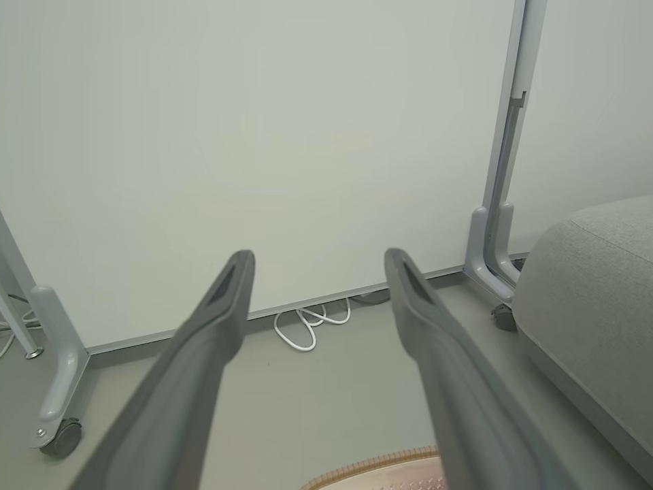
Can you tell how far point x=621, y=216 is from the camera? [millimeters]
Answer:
I'd say 496 mm.
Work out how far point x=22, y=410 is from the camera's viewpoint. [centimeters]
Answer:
About 67.5 cm.
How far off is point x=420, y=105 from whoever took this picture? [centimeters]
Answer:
Around 65.6 cm.
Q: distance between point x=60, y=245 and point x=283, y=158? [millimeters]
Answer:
Close to 438 mm.
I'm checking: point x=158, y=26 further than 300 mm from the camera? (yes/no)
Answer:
yes
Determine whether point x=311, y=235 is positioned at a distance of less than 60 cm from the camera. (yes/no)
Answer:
no
